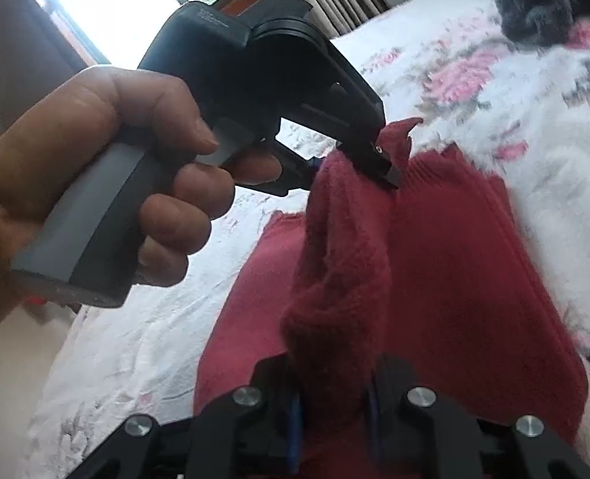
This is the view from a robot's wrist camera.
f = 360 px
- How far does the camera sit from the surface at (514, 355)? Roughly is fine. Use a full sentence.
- The distance from the camera to the surface at (514, 355) is 0.13 m.
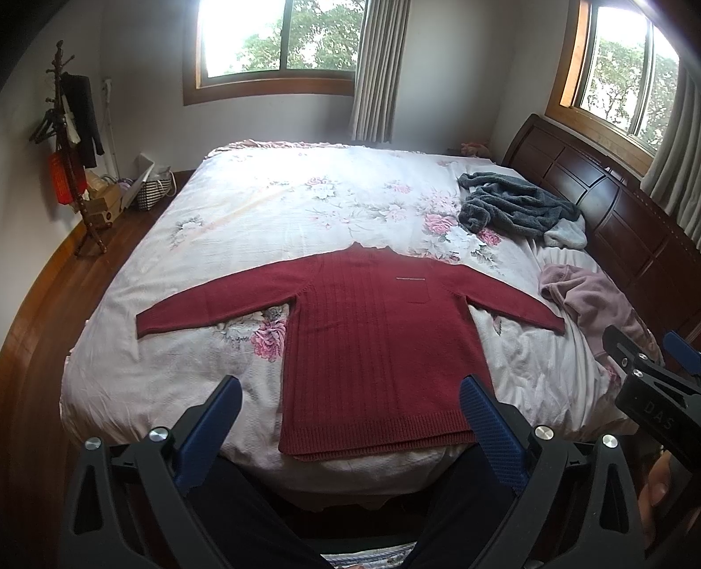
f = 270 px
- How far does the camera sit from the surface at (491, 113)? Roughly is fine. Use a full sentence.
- The distance from the camera to the surface at (491, 113) is 1.71 m.
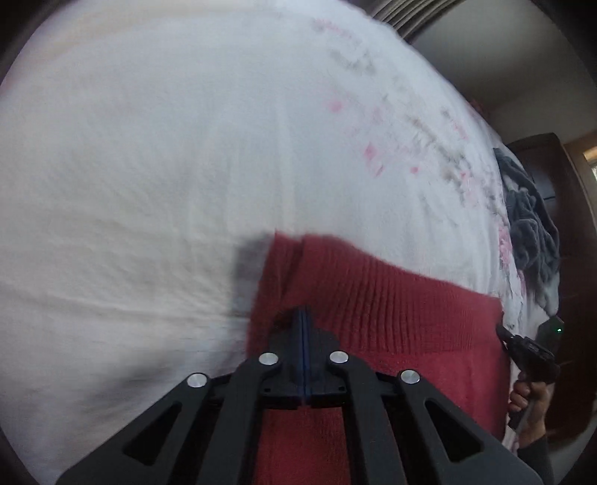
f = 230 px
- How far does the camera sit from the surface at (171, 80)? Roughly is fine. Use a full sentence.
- The distance from the camera to the surface at (171, 80) is 0.11 m.
